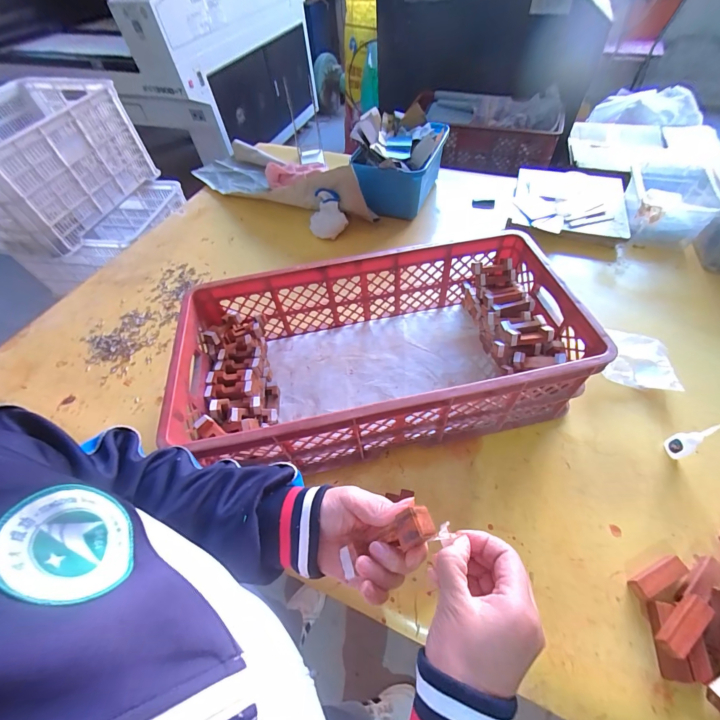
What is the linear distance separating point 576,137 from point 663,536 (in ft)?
5.47

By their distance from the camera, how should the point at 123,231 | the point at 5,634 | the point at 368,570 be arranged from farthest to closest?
the point at 123,231
the point at 368,570
the point at 5,634

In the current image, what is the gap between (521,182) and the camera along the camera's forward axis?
967mm

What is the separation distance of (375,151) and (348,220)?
189 mm

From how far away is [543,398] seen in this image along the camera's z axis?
1.758ft

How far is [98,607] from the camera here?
167 millimetres

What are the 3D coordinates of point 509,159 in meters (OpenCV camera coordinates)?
(0.613, -0.820, 1.330)

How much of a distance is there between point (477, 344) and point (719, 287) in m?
0.59

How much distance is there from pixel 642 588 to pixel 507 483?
201 mm

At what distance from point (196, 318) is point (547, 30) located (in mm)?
1797

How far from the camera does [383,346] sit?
70.9cm

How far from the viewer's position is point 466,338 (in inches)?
27.74

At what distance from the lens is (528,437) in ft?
1.92

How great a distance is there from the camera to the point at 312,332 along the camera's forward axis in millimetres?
749

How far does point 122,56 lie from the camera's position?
1.65m

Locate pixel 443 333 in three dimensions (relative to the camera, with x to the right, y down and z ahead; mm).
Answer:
(181, -59, 716)

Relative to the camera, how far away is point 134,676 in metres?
0.17

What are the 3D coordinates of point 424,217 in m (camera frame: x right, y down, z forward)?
(0.197, -0.431, 0.999)

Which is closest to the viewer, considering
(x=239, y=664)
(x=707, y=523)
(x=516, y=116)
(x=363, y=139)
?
(x=239, y=664)

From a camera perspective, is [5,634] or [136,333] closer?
[5,634]

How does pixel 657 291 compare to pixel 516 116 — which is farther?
pixel 516 116

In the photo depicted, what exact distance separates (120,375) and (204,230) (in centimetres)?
48.8

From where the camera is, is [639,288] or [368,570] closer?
[368,570]
